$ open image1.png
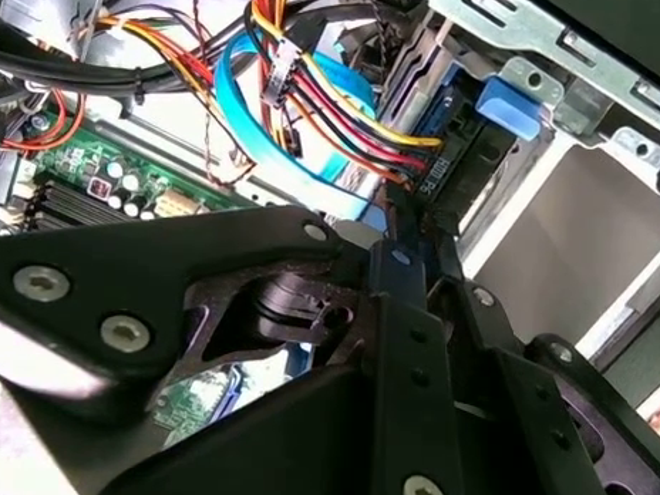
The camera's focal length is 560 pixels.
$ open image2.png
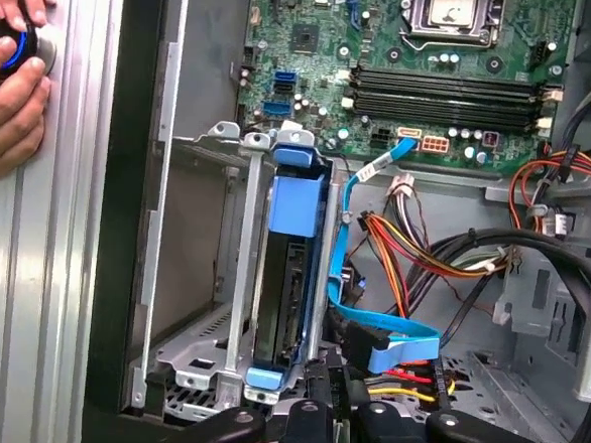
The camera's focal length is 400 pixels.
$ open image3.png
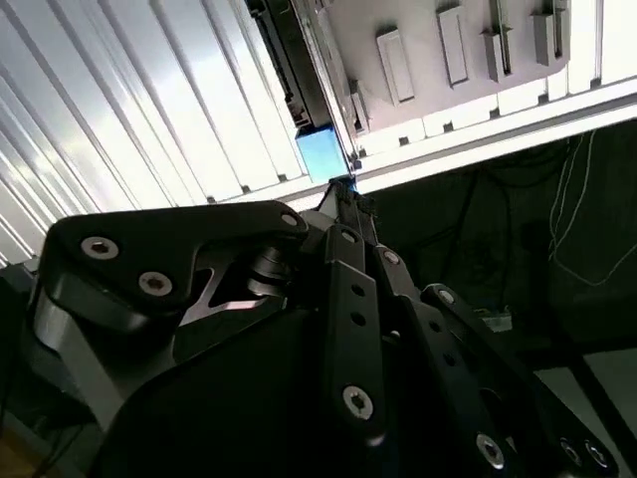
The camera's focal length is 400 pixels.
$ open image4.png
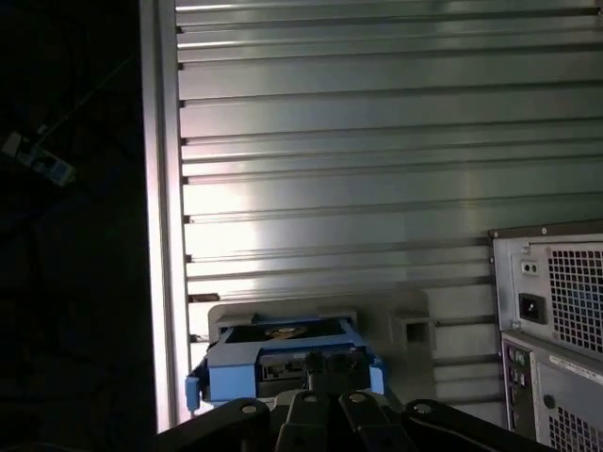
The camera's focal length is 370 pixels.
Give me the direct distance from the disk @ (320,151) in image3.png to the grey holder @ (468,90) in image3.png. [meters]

around 0.185 m

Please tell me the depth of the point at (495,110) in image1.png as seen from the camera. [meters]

around 0.141 m

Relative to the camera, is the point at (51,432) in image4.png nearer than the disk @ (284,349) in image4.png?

nope

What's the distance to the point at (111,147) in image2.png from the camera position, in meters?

around 0.183 m

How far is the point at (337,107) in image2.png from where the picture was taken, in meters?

around 0.323 m

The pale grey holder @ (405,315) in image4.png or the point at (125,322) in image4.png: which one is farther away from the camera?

the point at (125,322) in image4.png

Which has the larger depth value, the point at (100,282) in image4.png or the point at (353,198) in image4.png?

the point at (100,282) in image4.png

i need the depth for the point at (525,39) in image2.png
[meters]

around 0.300 m

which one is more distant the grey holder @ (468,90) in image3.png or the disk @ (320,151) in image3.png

the grey holder

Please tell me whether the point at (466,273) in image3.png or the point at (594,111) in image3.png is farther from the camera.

the point at (466,273) in image3.png

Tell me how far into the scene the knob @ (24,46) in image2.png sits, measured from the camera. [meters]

around 0.357 m

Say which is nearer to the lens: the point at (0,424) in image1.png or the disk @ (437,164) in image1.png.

the point at (0,424) in image1.png

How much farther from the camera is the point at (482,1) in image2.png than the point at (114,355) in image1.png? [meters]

0.233 m

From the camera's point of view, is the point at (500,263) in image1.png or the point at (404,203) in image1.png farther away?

the point at (500,263) in image1.png

